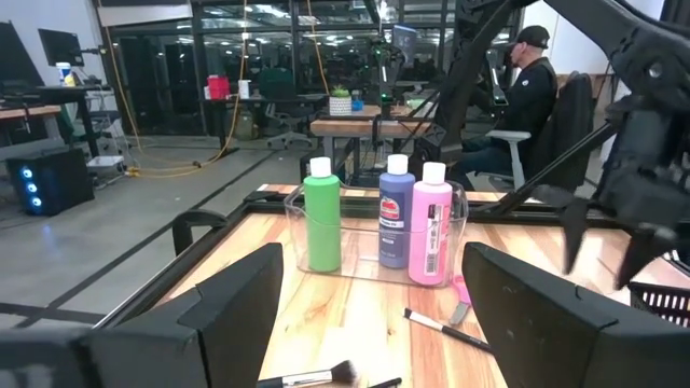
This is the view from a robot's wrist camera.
[request] To pan the camera from the pink bottle @ (432, 192) toward the green bottle @ (321, 183), which way should it not turn, right or left?
[reply] Right.
[request] Always grabbing the rightmost remaining item in view, which of the green bottle @ (321, 183) or the pink bottle @ (432, 192) gets picked second?
[reply] The green bottle.
